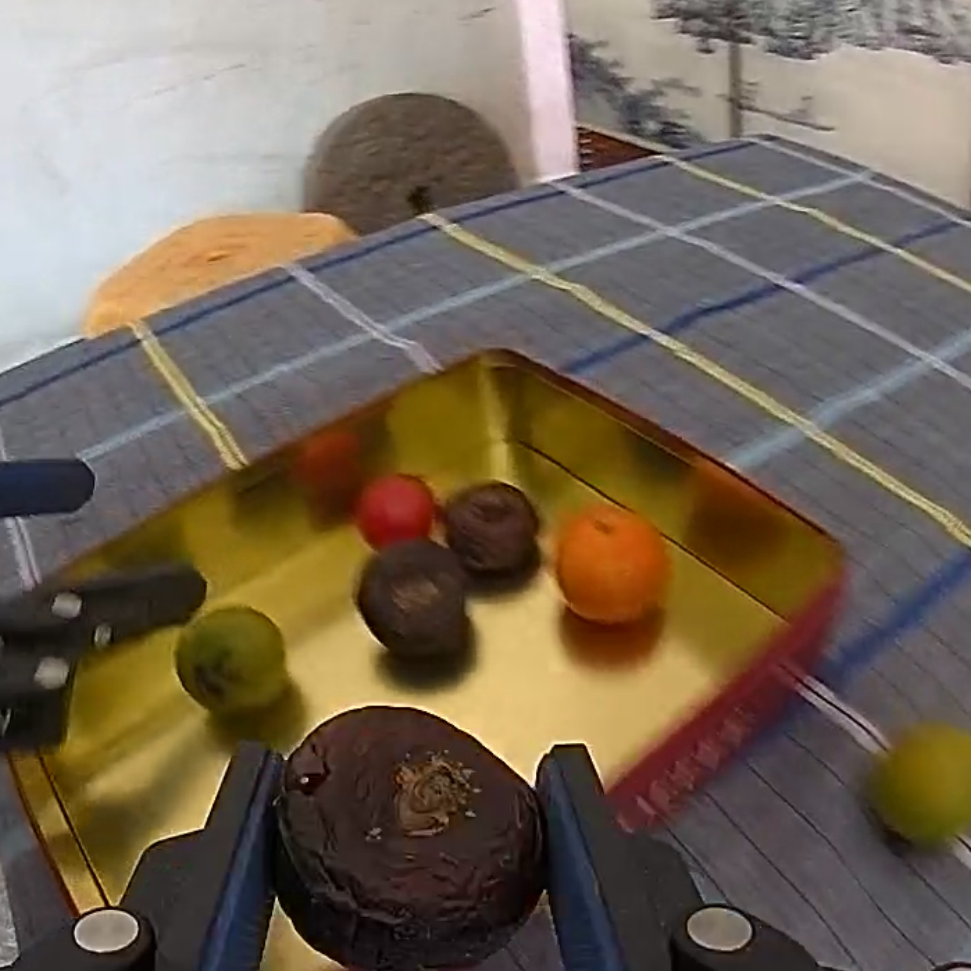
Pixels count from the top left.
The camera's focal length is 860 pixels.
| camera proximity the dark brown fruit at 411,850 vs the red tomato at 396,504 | the dark brown fruit |
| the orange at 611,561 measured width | 3.8 cm |
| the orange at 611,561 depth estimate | 27.4 cm |
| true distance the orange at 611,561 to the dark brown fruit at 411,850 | 18.8 cm |
